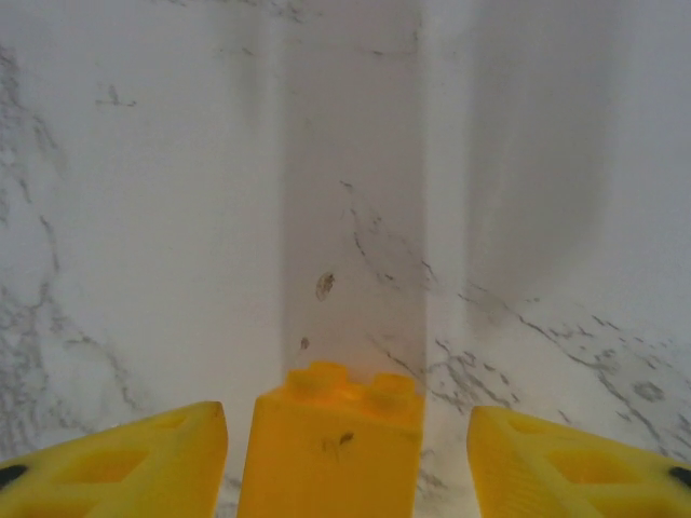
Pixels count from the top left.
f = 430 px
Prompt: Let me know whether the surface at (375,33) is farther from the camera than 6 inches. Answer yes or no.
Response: no

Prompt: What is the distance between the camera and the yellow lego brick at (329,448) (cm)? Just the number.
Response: 7.7

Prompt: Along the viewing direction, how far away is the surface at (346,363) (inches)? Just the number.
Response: 4.3

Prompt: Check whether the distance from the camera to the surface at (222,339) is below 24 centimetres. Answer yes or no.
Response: yes

